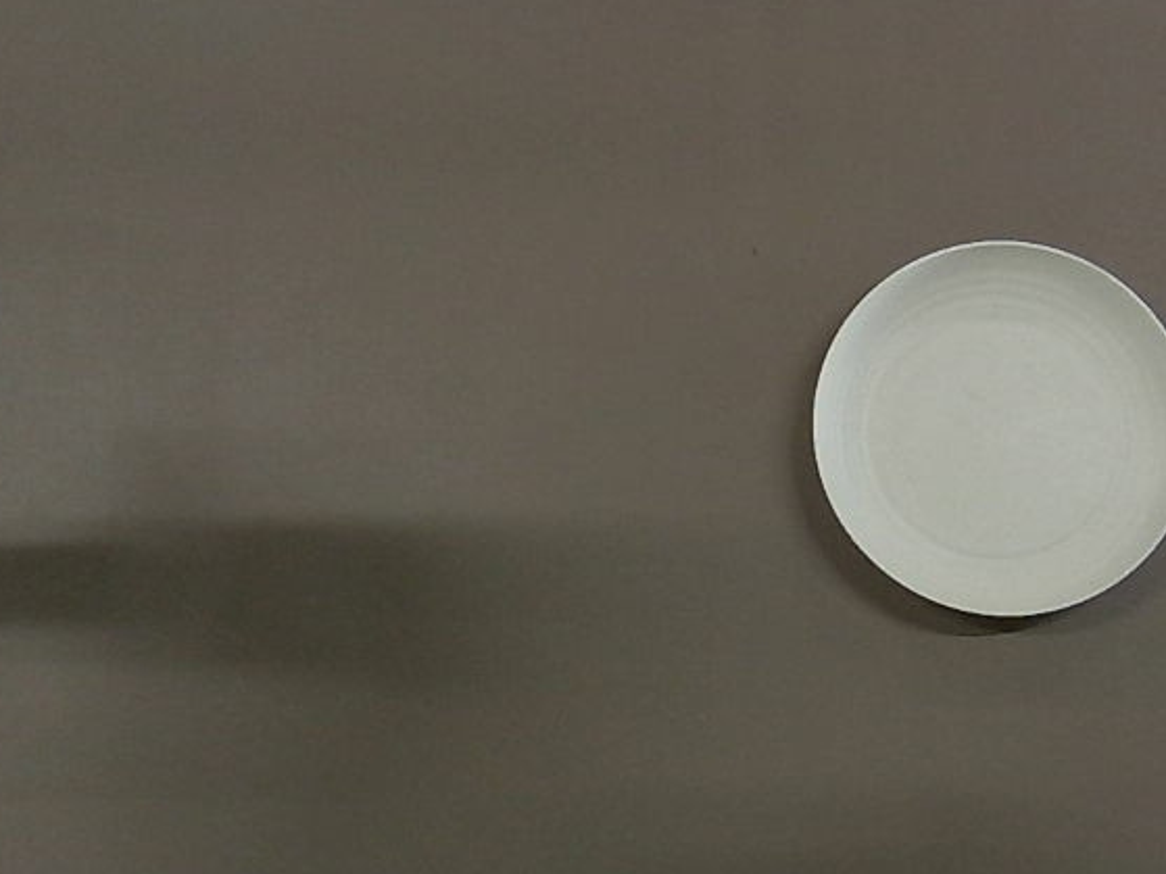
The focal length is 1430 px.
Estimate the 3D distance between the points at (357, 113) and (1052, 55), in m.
0.435
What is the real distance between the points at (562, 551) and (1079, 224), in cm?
37.7
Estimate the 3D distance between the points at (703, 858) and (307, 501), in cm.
32.1
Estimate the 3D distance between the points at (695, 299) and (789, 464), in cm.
11.8
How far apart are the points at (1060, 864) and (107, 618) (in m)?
0.583
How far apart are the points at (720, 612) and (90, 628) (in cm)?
37.4
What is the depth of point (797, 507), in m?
0.860
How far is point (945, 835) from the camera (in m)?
0.842
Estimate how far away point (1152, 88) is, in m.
0.891
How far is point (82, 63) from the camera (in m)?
0.888
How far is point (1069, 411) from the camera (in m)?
0.862
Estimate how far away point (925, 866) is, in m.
0.839
